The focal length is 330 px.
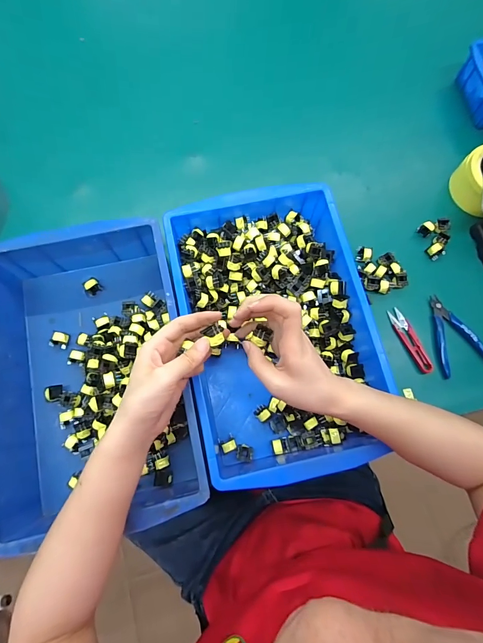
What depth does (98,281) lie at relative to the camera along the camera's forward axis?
50.3 cm

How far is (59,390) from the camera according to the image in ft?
1.487

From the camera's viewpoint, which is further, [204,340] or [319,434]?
[319,434]

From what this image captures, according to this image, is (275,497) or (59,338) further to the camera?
(275,497)

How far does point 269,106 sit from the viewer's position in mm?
681

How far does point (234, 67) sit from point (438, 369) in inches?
26.52

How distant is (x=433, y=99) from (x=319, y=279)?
0.425m

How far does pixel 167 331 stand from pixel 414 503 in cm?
54.1

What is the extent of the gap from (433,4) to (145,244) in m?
0.699

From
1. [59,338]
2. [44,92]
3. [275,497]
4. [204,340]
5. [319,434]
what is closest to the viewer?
[204,340]

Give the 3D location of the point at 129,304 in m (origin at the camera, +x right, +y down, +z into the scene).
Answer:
(-0.158, -0.024, 0.470)

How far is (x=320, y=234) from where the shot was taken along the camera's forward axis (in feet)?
1.625

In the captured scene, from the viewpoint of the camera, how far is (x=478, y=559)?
0.906 ft

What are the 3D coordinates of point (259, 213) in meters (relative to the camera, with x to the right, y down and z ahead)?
(0.026, -0.155, 0.480)

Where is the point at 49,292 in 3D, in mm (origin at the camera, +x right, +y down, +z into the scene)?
(-291, -43, 505)

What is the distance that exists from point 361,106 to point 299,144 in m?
0.124

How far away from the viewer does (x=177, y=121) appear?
2.311 feet

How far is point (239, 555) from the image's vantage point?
49.4 cm

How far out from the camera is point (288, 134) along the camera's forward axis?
68.0cm

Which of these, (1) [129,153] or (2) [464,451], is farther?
(1) [129,153]

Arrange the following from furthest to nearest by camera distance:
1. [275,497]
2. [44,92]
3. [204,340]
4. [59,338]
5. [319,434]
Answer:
1. [44,92]
2. [275,497]
3. [59,338]
4. [319,434]
5. [204,340]

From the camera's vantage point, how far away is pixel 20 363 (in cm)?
45.2

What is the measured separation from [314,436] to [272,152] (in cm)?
57.2
